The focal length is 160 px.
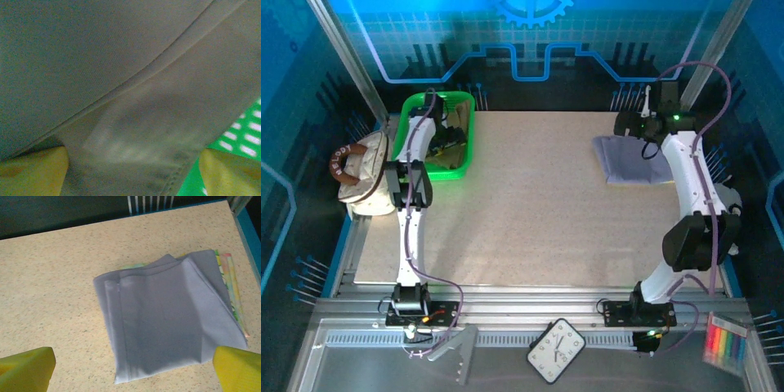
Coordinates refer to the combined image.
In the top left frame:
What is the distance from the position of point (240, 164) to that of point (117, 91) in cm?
6.5

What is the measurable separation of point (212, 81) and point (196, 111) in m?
0.019

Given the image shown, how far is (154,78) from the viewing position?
83 mm

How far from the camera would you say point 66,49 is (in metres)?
0.074

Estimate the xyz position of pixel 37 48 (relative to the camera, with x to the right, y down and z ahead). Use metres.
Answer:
(-0.043, -0.023, 0.072)

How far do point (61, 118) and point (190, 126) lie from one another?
0.071 metres

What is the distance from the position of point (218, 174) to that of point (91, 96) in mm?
71

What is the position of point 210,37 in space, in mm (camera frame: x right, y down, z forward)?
(42, -31, 83)

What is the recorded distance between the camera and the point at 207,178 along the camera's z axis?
0.277 feet

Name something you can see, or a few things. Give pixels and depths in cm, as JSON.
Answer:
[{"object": "khaki skirt", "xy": [122, 81], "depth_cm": 8.1}]

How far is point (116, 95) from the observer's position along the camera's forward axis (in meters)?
0.081

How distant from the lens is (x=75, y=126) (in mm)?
83

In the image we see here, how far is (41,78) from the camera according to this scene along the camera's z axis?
0.246 ft

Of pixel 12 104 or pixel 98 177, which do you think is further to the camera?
pixel 98 177

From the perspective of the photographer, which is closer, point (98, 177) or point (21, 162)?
point (21, 162)

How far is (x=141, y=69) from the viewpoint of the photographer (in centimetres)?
8.1

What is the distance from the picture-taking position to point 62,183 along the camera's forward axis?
0.089m
